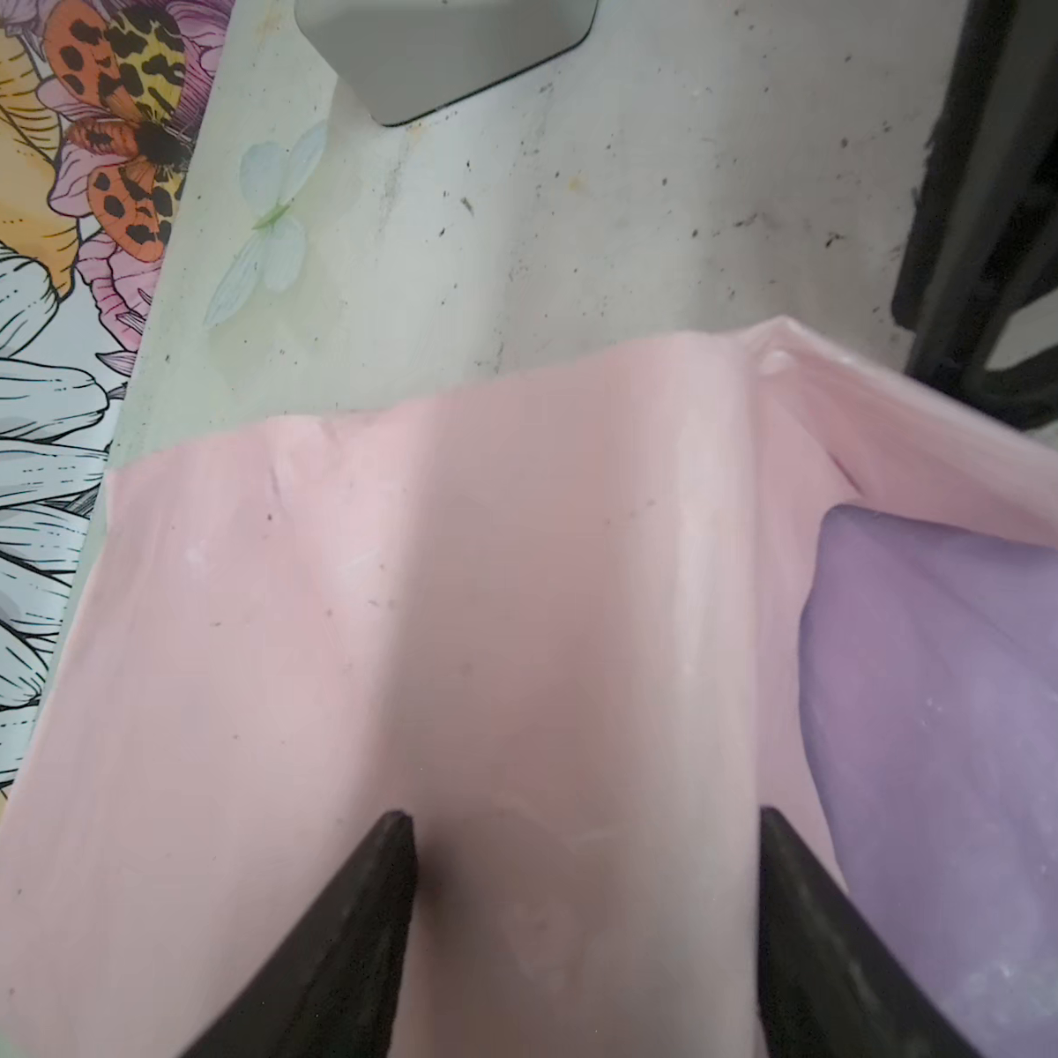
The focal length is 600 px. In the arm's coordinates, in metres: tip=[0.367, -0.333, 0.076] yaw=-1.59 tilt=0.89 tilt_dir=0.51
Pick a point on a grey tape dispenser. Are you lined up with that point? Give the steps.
Grey tape dispenser: at (443, 55)
Spot straight below the gripper: (578, 853)
Offset right in the picture: about -0.083 m
Offset up in the picture: about 0.246 m
Picture right, in the arm's axes = (cos(yaw), sin(yaw)) = (cos(-1.59), sin(-1.59)) = (-0.019, -1.000)
Picture up, in the arm's axes = (-sin(yaw), cos(yaw)) = (1.000, -0.019)
Move = offset right * picture right + offset up * picture up = -0.083 * (-0.019, -1.000) + 0.246 * (1.000, -0.019) = (0.248, 0.078) m
New position = tip + move = (0.367, -0.333) + (0.248, 0.078) = (0.615, -0.255) m
Length of the move = sqrt(0.248^2 + 0.078^2) = 0.260 m
Lined up (within 0.02 m)? 0.260 >= 0.02, so no
